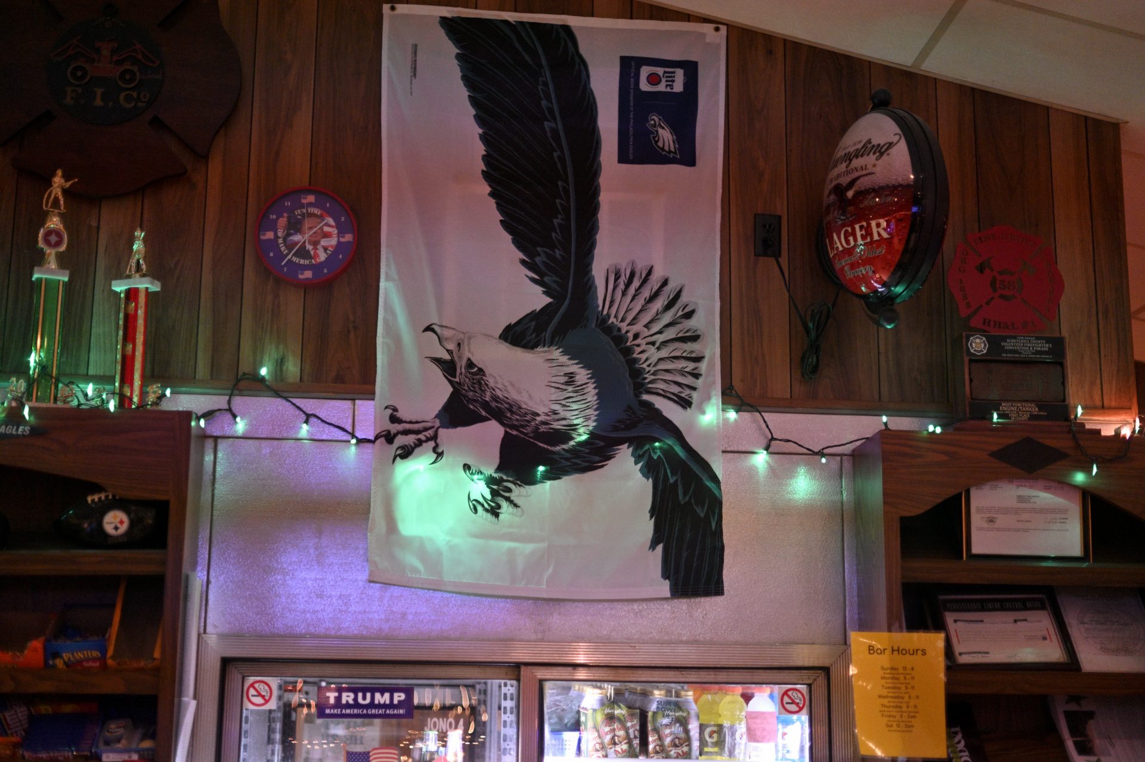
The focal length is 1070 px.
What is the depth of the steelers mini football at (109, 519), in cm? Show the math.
Opposite edges: (55, 522), (164, 522)
Actual span ≈ 26.0 cm
Span in the image = 164 − 55 = 109 px
Distance = focal length × actual span ÷ span in the image = 1070 × 26.0 ÷ 109 = 255.2 cm
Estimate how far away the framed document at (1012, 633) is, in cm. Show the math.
Opposite edges: (945, 629), (1059, 629)
Actual span ≈ 28.9 cm
Span in the image = 1059 − 945 = 114 px
Distance = focal length × actual span ÷ span in the image = 1070 × 28.9 ÷ 114 = 271.3 cm
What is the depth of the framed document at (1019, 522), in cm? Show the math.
Opposite edges: (969, 517), (1083, 517)
Actual span ≈ 28.9 cm
Span in the image = 1083 − 969 = 114 px
Distance = focal length × actual span ÷ span in the image = 1070 × 28.9 ÷ 114 = 271.3 cm
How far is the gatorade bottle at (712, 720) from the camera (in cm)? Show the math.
Opposite edges: (710, 690), (710, 759)
Actual span ≈ 18.3 cm
Span in the image = 759 − 690 = 69 px
Distance = focal length × actual span ÷ span in the image = 1070 × 18.3 ÷ 69 = 283.8 cm
